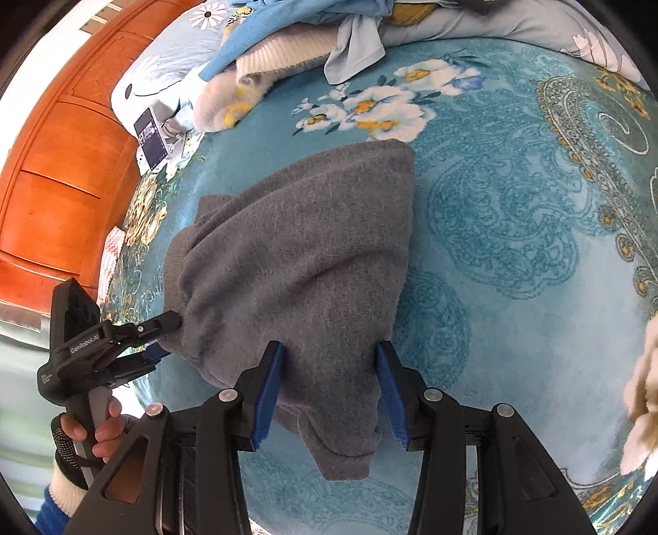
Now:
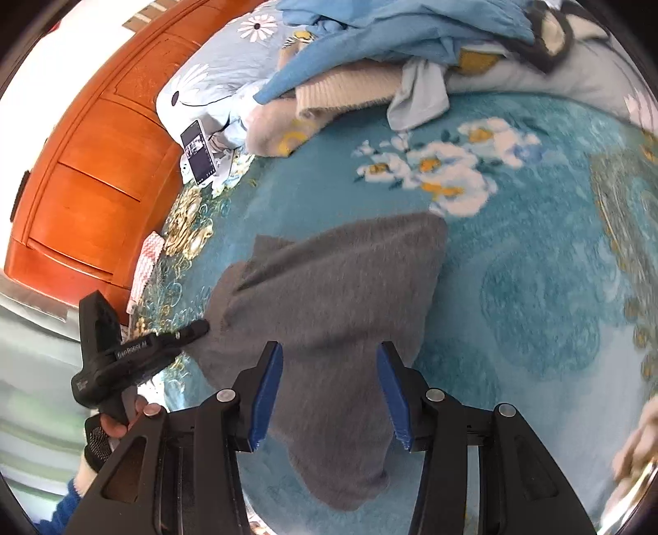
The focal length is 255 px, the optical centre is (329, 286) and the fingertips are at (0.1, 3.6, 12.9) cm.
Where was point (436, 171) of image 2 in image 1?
[371, 110]
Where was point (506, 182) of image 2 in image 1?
[445, 109]
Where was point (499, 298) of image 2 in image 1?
[448, 214]
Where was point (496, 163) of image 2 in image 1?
[433, 94]
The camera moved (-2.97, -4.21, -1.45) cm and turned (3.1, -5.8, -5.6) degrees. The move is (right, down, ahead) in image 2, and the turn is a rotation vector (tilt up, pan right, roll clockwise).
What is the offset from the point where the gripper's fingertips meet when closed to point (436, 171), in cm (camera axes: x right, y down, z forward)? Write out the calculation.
In image 1: (371, 110)
Lens distortion: too large to triangulate
Depth ≈ 23.1 cm
Right of the camera ≈ 11.3 cm
Down from the camera ≈ -12.1 cm
Offset = (right, down, depth) − fingertips = (11.3, -12.1, 23.1) − (0.1, 3.6, 12.9) = (11.2, -15.7, 10.2) cm
Is that point where the fingertips would close? no
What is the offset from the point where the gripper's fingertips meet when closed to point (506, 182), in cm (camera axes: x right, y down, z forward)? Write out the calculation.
In image 1: (445, 109)
Lens distortion: too large to triangulate
Depth ≈ 18.1 cm
Right of the camera ≈ 16.7 cm
Down from the camera ≈ -9.8 cm
Offset = (right, down, depth) − fingertips = (16.7, -9.8, 18.1) − (0.1, 3.6, 12.9) = (16.6, -13.4, 5.2) cm
Is that point where the fingertips would close? no
